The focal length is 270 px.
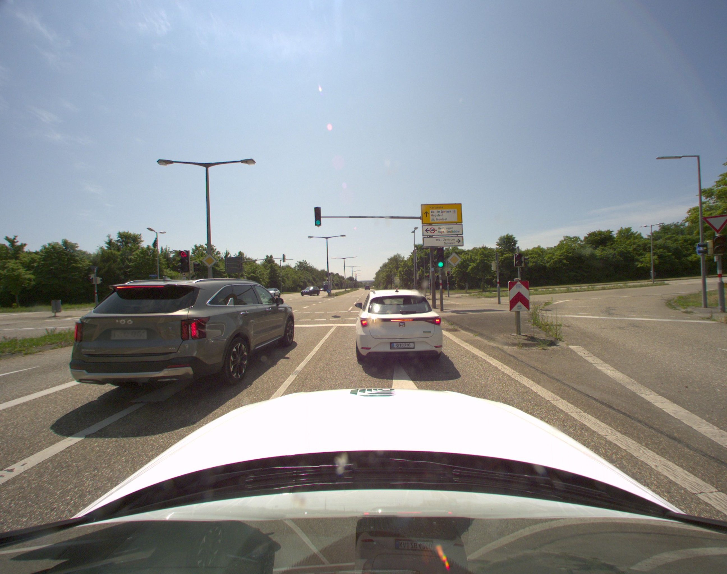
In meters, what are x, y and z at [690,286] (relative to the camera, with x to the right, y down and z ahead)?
(32.37, 0.11, 27.37)

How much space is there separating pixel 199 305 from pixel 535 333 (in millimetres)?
7386

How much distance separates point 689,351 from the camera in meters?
5.48

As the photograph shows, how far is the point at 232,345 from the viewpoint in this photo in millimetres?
4078

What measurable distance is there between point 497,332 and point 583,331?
2.76 m

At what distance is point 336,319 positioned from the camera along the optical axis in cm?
1246

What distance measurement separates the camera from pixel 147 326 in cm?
337

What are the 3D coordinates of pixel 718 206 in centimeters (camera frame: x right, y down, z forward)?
(2113, -474, 1644)

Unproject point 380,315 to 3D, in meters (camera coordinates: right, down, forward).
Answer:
(0.22, 0.53, 4.91)

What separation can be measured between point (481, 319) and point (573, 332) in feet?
10.1

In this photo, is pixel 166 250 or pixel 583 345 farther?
pixel 166 250

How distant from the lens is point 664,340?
653 cm

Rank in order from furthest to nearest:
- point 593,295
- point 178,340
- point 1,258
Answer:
point 1,258 → point 593,295 → point 178,340

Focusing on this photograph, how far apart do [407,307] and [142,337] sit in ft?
13.0

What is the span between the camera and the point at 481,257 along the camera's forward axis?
45226 millimetres

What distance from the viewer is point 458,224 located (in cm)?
1705

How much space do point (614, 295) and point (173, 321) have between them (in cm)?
2983

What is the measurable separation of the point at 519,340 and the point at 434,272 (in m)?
43.1

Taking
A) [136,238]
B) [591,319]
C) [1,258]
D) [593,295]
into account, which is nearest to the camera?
[591,319]

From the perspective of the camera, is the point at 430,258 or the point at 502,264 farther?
the point at 430,258

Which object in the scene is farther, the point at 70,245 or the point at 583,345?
the point at 70,245

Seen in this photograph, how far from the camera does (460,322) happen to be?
9866 millimetres

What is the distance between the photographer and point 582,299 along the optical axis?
795 inches
